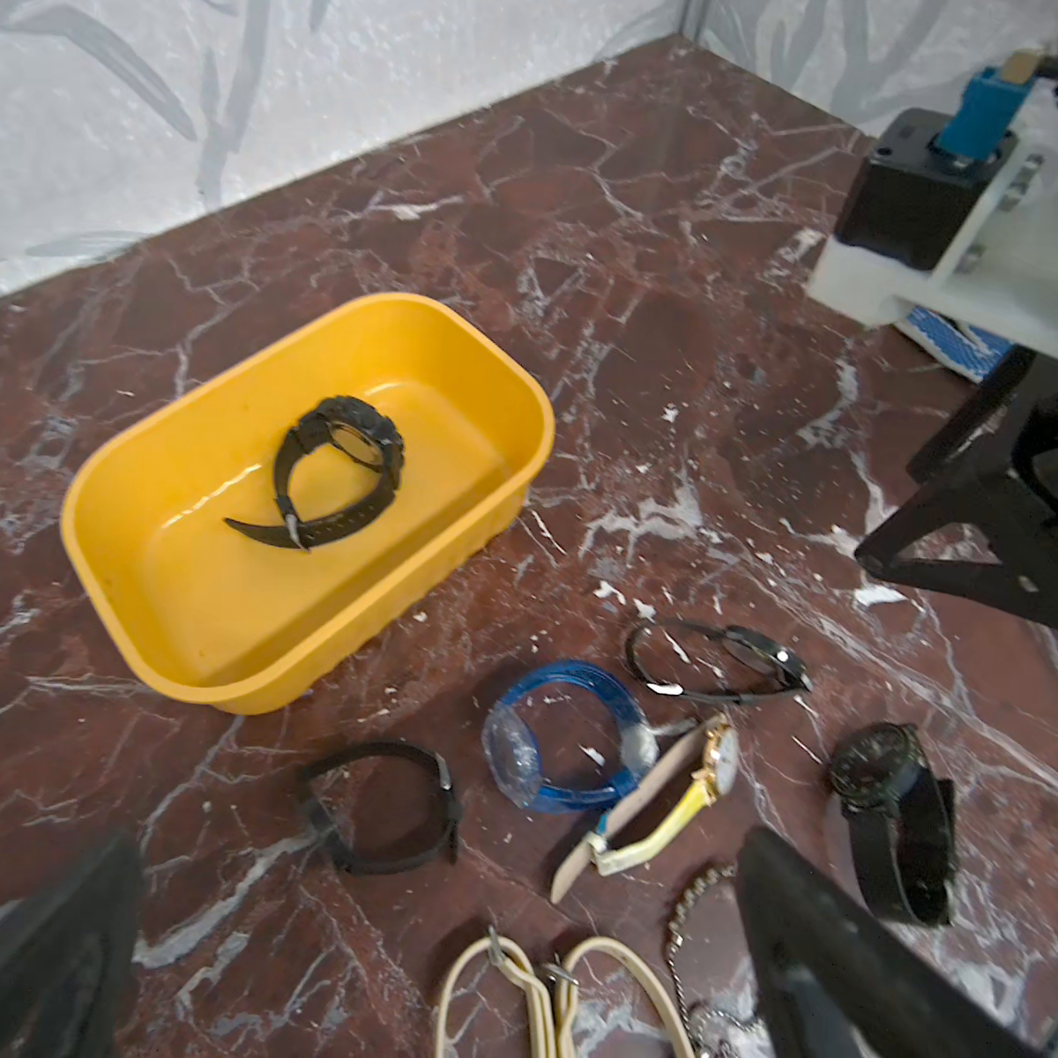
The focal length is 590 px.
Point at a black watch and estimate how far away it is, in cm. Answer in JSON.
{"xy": [897, 802], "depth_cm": 26.2}
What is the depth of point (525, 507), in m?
0.372
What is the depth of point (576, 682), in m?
0.314
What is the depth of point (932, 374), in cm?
42.1
